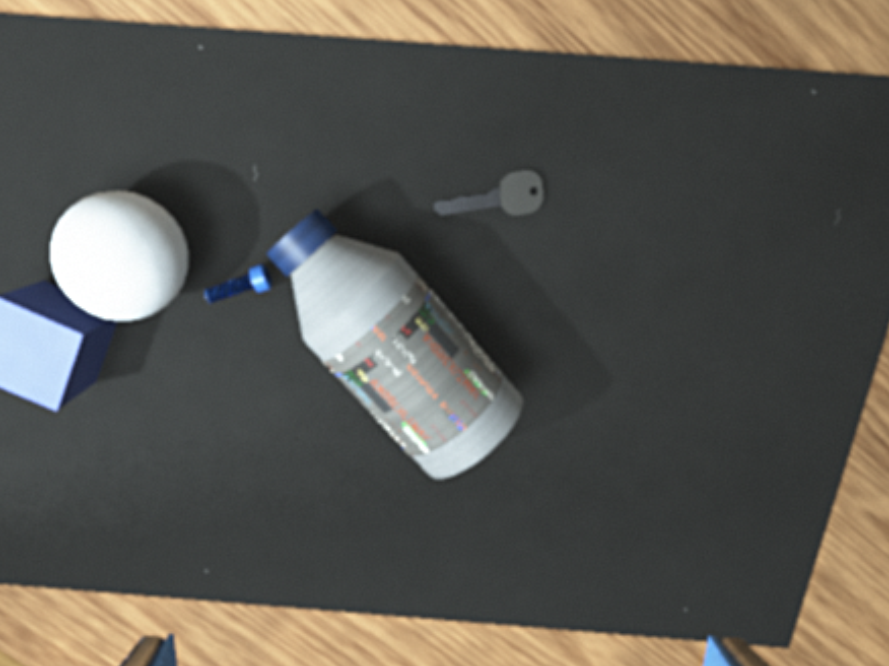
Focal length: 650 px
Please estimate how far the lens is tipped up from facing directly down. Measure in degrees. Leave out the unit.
15
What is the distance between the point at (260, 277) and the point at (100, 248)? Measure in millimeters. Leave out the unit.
73
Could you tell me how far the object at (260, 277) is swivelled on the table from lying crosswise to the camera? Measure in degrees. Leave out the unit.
17
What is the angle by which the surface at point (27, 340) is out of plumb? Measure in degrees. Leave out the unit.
90
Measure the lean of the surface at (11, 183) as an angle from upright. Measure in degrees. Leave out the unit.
90
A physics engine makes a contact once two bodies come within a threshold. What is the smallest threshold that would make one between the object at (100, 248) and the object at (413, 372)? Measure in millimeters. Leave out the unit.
38
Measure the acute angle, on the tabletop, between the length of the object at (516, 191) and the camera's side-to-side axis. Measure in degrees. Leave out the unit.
7
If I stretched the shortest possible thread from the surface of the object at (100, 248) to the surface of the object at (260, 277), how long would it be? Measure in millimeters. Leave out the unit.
13
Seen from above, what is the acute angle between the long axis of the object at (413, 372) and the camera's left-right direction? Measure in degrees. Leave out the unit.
50
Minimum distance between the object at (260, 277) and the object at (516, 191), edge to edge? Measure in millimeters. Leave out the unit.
86
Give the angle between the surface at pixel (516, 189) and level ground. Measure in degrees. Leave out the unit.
0
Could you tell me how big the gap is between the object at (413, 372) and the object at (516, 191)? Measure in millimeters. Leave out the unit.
30
